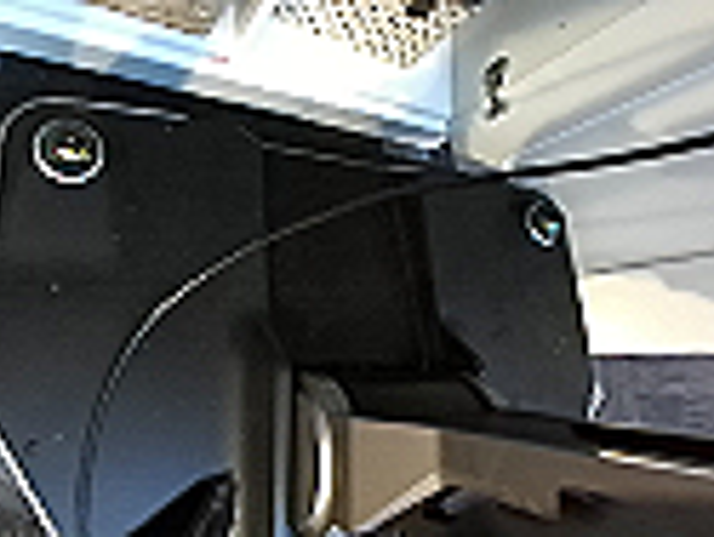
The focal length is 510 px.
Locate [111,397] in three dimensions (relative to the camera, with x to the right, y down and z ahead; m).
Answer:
(-0.185, 0.097, 0.366)

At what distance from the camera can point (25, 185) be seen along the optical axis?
1.242 ft

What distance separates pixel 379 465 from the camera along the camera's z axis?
31.4 cm

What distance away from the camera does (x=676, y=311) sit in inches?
25.05

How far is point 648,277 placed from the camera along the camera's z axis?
657 mm

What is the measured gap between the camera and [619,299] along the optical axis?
0.690 m

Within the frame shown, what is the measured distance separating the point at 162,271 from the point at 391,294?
0.252 metres

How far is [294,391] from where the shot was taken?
0.400 m

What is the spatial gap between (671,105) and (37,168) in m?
0.646

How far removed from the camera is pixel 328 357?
497mm

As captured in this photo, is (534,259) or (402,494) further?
(534,259)

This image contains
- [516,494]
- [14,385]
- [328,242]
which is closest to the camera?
[516,494]

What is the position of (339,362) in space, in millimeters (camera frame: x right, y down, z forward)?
(-18, 92, 501)

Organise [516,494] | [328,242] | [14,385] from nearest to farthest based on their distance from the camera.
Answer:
[516,494], [14,385], [328,242]

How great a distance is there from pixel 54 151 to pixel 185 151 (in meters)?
0.111

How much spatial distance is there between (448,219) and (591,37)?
0.300m

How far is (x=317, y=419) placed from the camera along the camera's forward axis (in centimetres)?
36.8

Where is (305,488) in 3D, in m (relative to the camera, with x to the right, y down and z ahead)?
(-0.038, 0.161, 0.368)

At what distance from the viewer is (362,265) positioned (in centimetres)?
56.3

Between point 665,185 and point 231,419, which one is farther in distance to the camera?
point 665,185

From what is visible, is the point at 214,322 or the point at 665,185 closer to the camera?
the point at 214,322

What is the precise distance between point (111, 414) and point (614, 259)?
613mm

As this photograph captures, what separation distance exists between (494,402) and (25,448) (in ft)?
1.178
